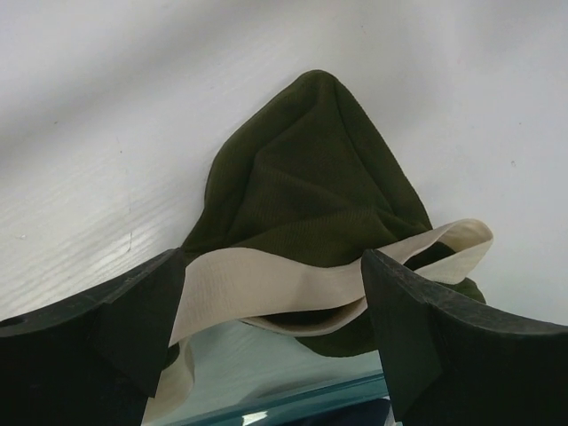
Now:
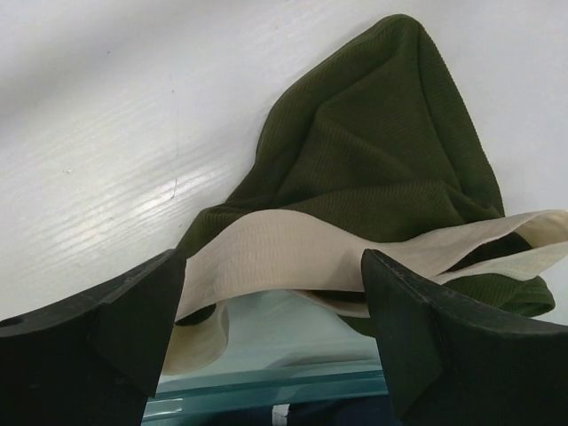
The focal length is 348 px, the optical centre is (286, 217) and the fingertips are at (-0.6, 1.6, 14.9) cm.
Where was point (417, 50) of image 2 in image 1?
[335, 97]
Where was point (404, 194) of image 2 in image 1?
[341, 222]
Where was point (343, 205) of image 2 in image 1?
[288, 237]
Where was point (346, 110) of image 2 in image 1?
[281, 154]
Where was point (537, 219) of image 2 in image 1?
[455, 229]
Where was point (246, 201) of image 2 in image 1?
[200, 245]
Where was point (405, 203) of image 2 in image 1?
[343, 230]
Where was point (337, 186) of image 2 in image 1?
[281, 221]
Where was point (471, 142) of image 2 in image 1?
[394, 170]
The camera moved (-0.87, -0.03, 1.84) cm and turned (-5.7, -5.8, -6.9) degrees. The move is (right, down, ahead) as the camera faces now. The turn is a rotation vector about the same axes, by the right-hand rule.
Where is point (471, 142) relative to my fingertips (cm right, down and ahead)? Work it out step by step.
Same point in image 1: (394, 170)
Lens distortion: small, but the parallax is too slight for a reliable depth
Depth ≈ 19.9 cm
Right of the camera ≈ 10.7 cm
Down from the camera ≈ -4.4 cm
From the fingertips = (right, down, depth) - fingertips = (10.7, -4.4, 19.9) - (-0.6, 1.6, 14.9) = (11.3, -6.0, 5.0) cm
Is that point where the fingertips would close? no
